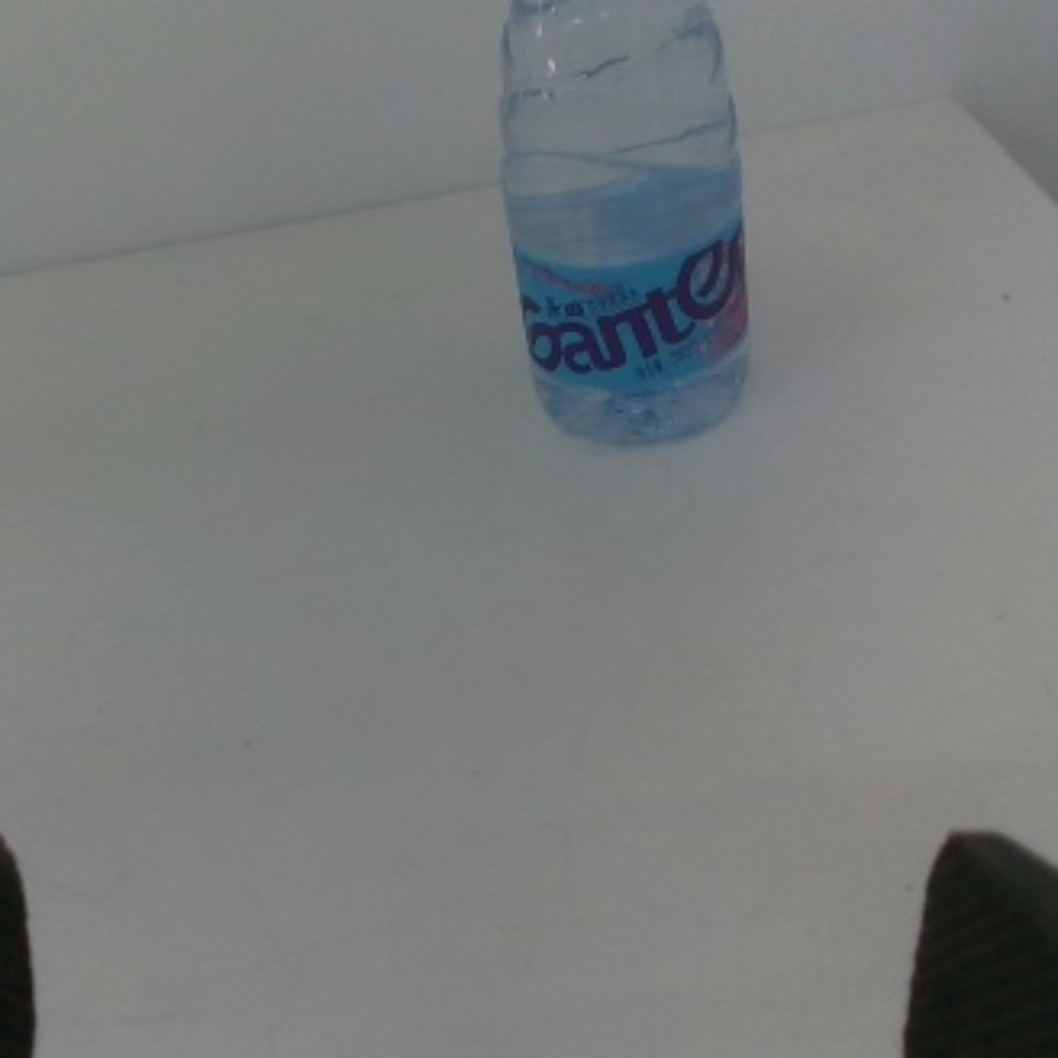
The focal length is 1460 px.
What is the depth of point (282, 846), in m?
0.330
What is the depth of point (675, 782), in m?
0.323
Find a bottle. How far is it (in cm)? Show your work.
Pixel: (620, 117)
Edges: (509, 213), (741, 199)
Size in the image = sqrt((741 - 509)^2 + (213 - 199)^2) = 232 px
True size ≈ 6.2 cm
Distance from the camera = focal length * true size / size in the image = 1460 * 6.2 / 232 = 39.0 cm
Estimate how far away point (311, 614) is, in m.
0.397
